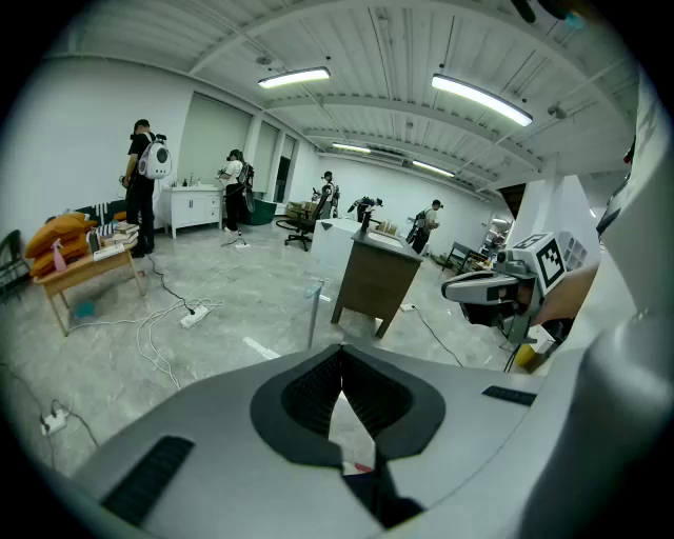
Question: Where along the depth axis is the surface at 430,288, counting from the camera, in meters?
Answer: Maybe 2.393 meters.

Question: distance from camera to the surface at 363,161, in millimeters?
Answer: Looks like 4269 millimeters.

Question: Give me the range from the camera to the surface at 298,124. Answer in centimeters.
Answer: About 322.4 centimeters from the camera.

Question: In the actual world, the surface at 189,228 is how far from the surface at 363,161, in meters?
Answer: The distance is about 4.751 meters.

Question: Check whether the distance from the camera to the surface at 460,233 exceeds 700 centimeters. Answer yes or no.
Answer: No

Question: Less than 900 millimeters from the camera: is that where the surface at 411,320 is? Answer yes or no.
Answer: No

